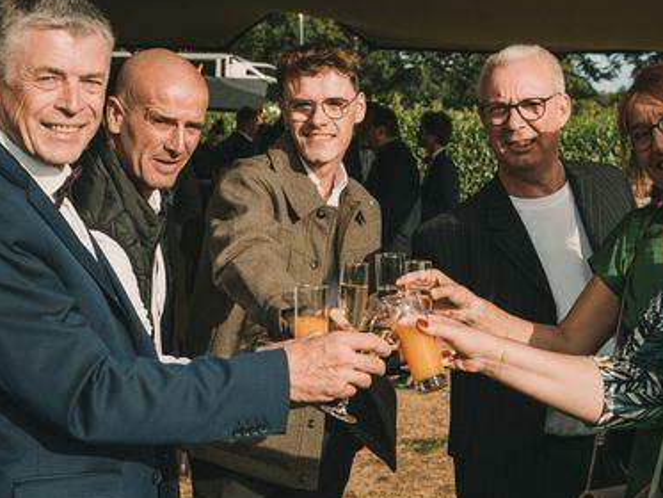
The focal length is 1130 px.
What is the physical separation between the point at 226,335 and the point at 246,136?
9107 mm

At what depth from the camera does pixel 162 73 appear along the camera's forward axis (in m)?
3.12

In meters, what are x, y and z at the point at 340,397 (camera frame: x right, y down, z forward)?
(0.02, 0.29, 2.25)

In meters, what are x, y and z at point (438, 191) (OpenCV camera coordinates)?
(0.90, -0.49, 9.54)

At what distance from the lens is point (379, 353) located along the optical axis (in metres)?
2.41

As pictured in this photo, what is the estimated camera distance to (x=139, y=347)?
2.17 m

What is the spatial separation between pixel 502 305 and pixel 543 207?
337 mm

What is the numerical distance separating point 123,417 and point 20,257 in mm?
316

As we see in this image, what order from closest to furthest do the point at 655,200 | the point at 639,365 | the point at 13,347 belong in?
1. the point at 13,347
2. the point at 639,365
3. the point at 655,200

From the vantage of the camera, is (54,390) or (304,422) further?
(304,422)

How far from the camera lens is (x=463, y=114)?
2260cm

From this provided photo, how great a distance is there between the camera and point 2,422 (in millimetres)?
1960

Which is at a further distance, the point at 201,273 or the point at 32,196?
the point at 201,273

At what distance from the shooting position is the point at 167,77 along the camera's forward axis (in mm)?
3107

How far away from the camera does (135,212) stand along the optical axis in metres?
2.93

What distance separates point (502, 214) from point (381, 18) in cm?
753

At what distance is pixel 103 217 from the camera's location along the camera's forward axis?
2.85 m

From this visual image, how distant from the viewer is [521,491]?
3032 millimetres

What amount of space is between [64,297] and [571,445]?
5.33 ft

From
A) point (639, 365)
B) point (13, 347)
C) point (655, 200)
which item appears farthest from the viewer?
point (655, 200)

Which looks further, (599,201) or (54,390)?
(599,201)

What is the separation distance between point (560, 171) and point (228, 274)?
1.07 metres

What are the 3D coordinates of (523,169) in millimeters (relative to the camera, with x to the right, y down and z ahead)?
(553, -227, 3228)
